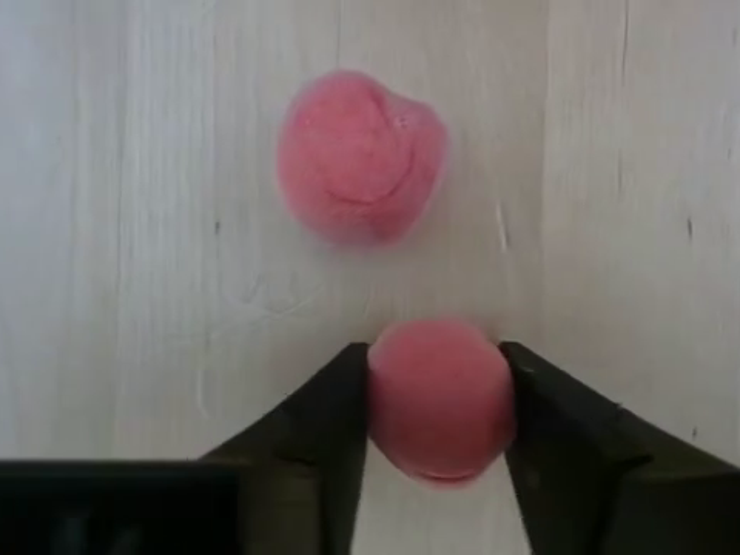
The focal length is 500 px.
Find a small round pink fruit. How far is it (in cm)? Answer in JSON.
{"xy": [363, 137], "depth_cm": 8.3}
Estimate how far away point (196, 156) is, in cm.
10.8
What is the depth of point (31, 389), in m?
0.107
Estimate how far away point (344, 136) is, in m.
0.083
